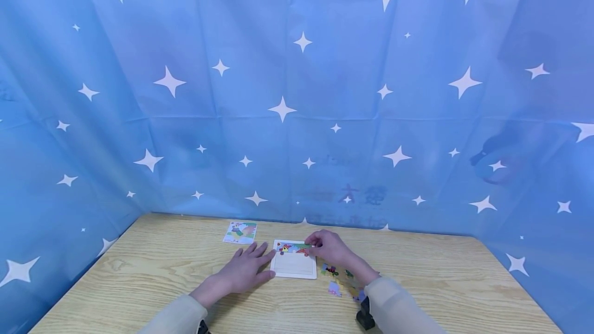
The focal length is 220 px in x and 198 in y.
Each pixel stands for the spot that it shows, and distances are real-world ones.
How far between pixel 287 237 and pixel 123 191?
45.1 centimetres

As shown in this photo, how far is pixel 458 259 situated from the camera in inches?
22.31

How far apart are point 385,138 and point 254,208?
0.403m

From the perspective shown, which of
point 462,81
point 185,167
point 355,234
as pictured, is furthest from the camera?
point 355,234

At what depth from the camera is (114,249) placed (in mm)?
540

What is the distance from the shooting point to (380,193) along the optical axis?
595mm

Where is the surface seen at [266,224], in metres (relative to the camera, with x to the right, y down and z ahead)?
(-0.070, 0.189, 0.641)

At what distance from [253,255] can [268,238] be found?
9.2 cm

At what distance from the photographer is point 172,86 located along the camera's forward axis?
0.452 metres

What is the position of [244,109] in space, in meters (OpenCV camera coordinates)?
(-0.105, -0.142, 0.494)

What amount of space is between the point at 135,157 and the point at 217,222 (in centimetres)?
28.3

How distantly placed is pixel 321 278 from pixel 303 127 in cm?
38.9

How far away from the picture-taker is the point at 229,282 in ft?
1.315

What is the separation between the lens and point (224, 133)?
1.689ft

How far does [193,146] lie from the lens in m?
0.532

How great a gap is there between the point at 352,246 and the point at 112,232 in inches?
24.91

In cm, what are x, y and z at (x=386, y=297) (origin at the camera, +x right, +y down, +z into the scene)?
(16.0, 24.2, 36.6)

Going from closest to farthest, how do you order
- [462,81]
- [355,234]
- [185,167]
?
1. [462,81]
2. [185,167]
3. [355,234]

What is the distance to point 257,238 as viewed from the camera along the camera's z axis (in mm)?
599

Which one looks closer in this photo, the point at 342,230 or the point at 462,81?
the point at 462,81

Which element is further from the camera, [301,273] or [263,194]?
[263,194]

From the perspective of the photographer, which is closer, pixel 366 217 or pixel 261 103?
pixel 261 103

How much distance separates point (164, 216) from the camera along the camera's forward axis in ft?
2.126
